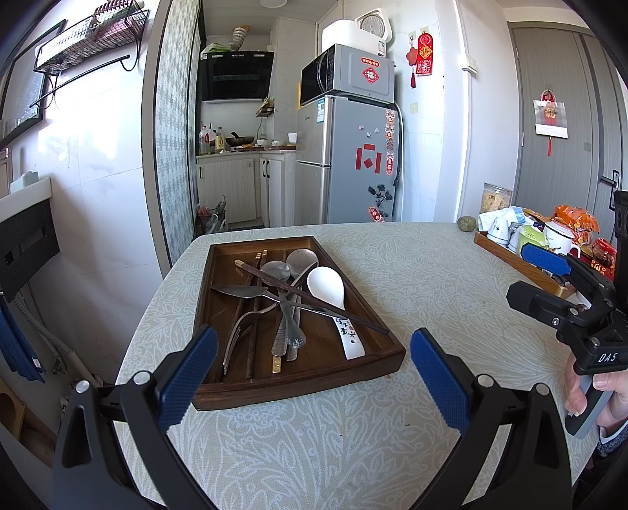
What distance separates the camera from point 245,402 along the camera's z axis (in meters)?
0.155

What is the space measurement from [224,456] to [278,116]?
2379 millimetres

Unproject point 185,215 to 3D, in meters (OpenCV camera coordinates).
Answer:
(-0.830, -0.291, 1.416)

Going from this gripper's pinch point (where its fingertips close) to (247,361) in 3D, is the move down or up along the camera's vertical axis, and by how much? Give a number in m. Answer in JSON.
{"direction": "down", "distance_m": 0.050}

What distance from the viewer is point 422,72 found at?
2.526 ft

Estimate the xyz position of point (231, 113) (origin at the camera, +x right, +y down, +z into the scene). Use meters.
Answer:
(-0.853, -1.554, 2.122)

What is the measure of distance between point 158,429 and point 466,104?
4.193 feet

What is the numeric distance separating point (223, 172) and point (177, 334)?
205.0 cm

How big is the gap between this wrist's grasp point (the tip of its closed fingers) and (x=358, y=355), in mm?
89

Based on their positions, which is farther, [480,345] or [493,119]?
[493,119]

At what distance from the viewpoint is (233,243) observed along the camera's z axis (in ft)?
1.252

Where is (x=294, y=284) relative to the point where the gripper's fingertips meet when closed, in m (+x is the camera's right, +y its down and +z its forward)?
(-0.020, -0.006, 0.148)

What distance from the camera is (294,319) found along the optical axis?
0.235 m

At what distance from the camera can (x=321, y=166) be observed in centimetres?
96.0

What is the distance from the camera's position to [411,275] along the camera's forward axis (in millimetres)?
358

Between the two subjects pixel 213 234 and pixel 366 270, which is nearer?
pixel 366 270

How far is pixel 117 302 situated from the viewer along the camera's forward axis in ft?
2.072

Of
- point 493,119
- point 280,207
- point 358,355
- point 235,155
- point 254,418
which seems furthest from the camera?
point 235,155

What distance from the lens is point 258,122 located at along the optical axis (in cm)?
225.2

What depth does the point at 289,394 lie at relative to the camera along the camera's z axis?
0.164m

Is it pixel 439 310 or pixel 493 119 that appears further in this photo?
pixel 493 119

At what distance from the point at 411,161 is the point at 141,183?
1103 mm

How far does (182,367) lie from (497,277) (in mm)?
481

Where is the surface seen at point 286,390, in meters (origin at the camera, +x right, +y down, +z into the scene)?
(-0.019, 0.097, 0.160)

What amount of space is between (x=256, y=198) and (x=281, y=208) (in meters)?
0.849

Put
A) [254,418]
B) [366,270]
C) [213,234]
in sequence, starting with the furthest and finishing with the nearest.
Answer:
[213,234] > [366,270] > [254,418]

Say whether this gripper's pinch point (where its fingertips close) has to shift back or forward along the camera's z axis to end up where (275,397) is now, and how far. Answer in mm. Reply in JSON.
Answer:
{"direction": "forward", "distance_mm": 31}
